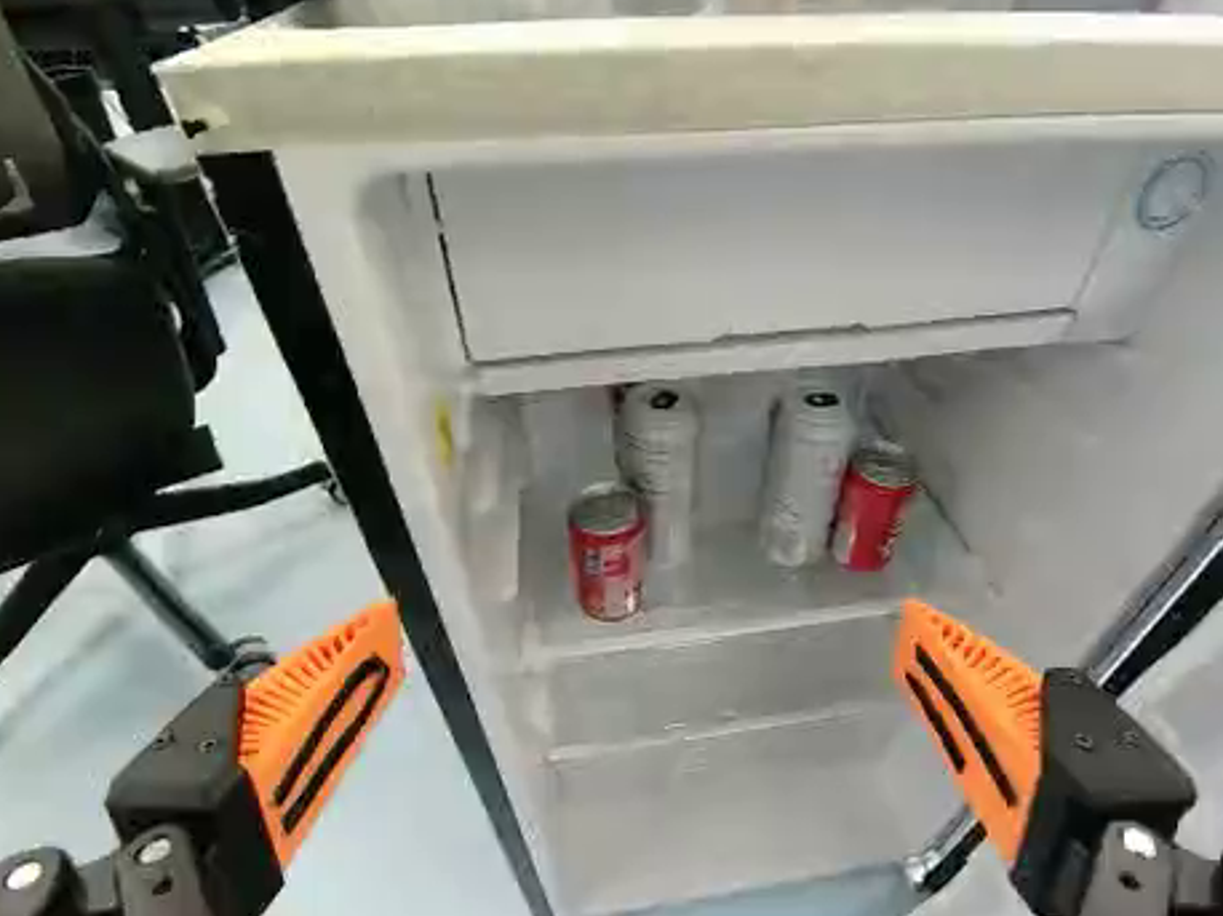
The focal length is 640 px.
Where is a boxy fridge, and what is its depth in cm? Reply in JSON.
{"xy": [839, 70], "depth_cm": 17.8}
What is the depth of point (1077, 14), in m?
0.204
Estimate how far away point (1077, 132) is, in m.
0.205
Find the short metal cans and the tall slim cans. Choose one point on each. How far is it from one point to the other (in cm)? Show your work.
Short metal cans: at (604, 554), depth ~ 46.1 cm
Tall slim cans: at (807, 479), depth ~ 48.8 cm
Offset across the image ~ 16.3 cm
Depth offset = 48.8 - 46.1 = 2.7 cm
Distance = sqrt(offset across the image**2 + depth offset**2) = sqrt(16.3**2 + 2.7**2) = 16.5 cm
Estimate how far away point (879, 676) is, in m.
0.607
